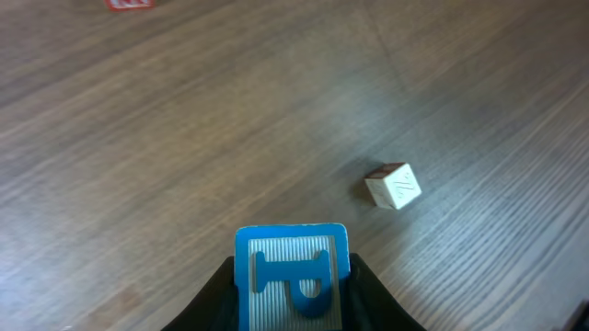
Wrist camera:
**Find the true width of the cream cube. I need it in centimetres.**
3.8 cm

